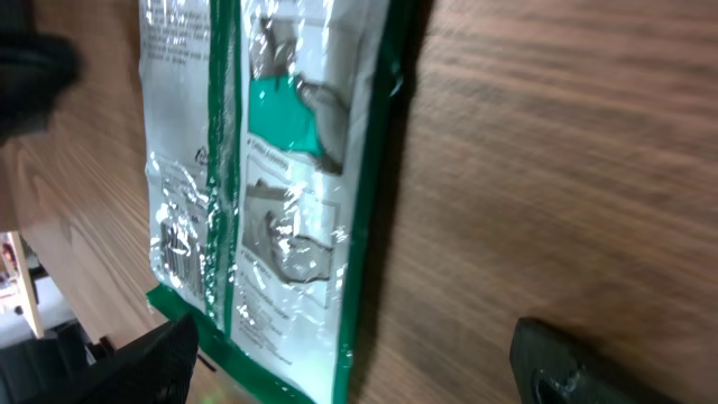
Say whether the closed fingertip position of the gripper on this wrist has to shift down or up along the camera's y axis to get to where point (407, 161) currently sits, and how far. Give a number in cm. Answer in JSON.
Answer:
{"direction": "up", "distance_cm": 4.6}

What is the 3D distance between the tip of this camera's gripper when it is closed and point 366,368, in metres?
0.052

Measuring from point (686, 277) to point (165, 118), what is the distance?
0.607 feet

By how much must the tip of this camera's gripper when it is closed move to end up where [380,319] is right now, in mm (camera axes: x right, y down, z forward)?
(9, 7, 32)

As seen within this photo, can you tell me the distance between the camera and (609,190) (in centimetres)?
7.6

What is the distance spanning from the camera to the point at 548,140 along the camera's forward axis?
81 mm

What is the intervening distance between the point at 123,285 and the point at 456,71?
337mm

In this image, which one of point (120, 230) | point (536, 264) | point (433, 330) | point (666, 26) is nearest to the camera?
point (666, 26)

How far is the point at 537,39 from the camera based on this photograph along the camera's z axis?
0.078 metres

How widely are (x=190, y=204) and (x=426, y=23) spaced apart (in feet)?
0.424

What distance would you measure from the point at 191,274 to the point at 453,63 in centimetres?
15.7

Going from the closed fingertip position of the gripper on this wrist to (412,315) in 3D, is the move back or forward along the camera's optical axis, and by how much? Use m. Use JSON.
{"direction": "forward", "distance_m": 0.023}

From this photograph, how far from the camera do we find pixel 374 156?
0.104 m

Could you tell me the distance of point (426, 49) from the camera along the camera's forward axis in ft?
0.309

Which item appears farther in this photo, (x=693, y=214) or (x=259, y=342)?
(x=259, y=342)

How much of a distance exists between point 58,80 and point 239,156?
0.117 m

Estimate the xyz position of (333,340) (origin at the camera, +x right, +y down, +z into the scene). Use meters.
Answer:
(-0.007, 0.048, 0.124)

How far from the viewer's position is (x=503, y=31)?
3.23 inches

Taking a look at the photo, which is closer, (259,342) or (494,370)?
(494,370)

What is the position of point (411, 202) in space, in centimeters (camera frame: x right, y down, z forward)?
(1.6, 0.0, 10.8)

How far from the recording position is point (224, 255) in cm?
15.5

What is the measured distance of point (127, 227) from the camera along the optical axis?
27.4 cm

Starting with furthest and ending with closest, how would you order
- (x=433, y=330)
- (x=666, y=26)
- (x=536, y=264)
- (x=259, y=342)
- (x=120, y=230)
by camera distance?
(x=120, y=230), (x=259, y=342), (x=433, y=330), (x=536, y=264), (x=666, y=26)

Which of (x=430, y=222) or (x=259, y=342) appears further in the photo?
(x=259, y=342)

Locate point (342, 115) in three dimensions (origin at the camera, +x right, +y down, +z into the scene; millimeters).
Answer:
(-3, -23, 99)

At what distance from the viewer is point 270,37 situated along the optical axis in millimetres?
107

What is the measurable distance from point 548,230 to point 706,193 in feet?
0.093
